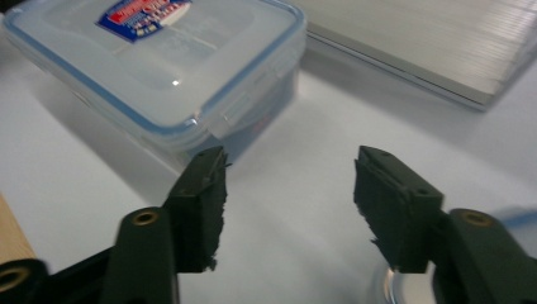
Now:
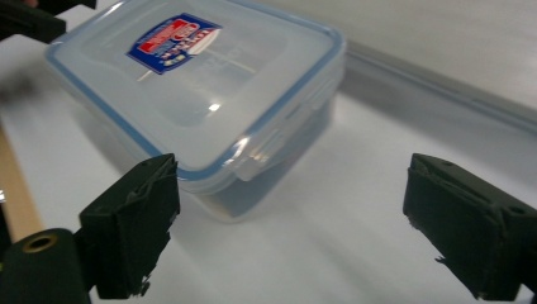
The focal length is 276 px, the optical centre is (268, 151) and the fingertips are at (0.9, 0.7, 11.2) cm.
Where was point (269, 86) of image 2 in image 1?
[237, 55]
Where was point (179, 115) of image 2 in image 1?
[152, 80]
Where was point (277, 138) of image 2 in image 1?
[245, 101]
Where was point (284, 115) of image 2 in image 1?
[252, 80]
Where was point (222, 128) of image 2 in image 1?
[194, 91]
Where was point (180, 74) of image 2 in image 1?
[153, 43]
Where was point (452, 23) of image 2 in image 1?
[399, 11]
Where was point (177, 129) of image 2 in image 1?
[151, 92]
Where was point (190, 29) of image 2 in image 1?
[160, 2]
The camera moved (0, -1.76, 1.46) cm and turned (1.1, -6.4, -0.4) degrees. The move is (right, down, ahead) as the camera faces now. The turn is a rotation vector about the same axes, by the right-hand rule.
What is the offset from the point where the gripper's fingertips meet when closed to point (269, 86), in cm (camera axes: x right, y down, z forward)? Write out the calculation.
Same point in image 1: (237, 55)
Lens distortion: small
Corrected for the turn = (237, 55) rotated by (-1.1, 6.4, 0.4) degrees = (269, 61)
Shift in y = 61 - 86 = -25 px
Pixels from centre = 61 - 151 = -90 px
Depth = (focal length · move down - pixels from centre · move ahead) / shift = (276 · (-1.76) - (-90) · 1.46) / (-25) = (-485.76 - (-131.4)) / (-25) = -354.36 / (-25) = 14.2 cm
Right of the camera = (x - centre x) · depth / focal length = (269 - 268) · 14.2 / 276 = 0.1 cm
Down from the camera = (y - centre y) · depth / focal length = (86 - 151) · 14.2 / 276 = -3.3 cm
From the fingertips = (right, down, depth) - fingertips = (0.1, -3.3, 14.2) - (0.9, 0.7, 11.2) = (-0.8, -4.0, 3.0) cm
Is that point where the fingertips would close? no
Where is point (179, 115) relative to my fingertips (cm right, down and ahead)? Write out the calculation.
Same point in image 1: (152, 80)
Lens distortion: small
Corrected for the turn = (152, 80) rotated by (-1.1, 6.4, 0.4) degrees = (188, 88)
Shift in y = 88 - 115 = -27 px
Pixels from centre = 88 - 151 = -63 px
Depth = (focal length · move down - pixels from centre · move ahead) / shift = (276 · (-1.76) - (-63) · 1.46) / (-27) = (-485.76 - (-91.98)) / (-27) = -393.78 / (-27) = 14.6 cm
Right of the camera = (x - centre x) · depth / focal length = (179 - 268) · 14.6 / 276 = -4.7 cm
Down from the camera = (y - centre y) · depth / focal length = (115 - 151) · 14.6 / 276 = -1.9 cm
From the fingertips = (right, down, depth) - fingertips = (-4.7, -1.9, 14.6) - (0.9, 0.7, 11.2) = (-5.6, -2.6, 3.4) cm
Is that point where the fingertips would close? no
